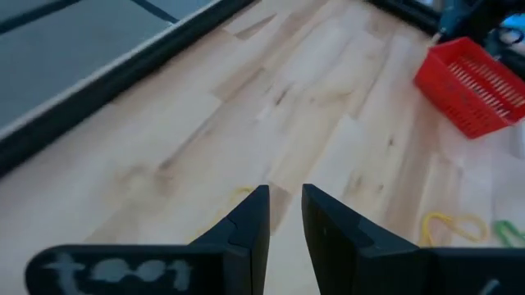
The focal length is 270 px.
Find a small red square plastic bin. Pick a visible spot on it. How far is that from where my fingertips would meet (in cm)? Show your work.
Where the fingertips would meet: pixel (288, 196), depth ≈ 11.0 cm
Small red square plastic bin: pixel (486, 83), depth ≈ 42.3 cm
Ahead = object depth − fingertip depth = 42.3 − 11.0 = 31.3 cm
Right of the fingertips ≈ 34.6 cm
Down from the fingertips ≈ -12.7 cm
Total distance = √(ahead² + right² + down²) = √(31.3² + 34.6² + (-12.7)²) = 48.4 cm
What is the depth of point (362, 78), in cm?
41.0
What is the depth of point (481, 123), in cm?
36.4
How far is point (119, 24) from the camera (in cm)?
154.6
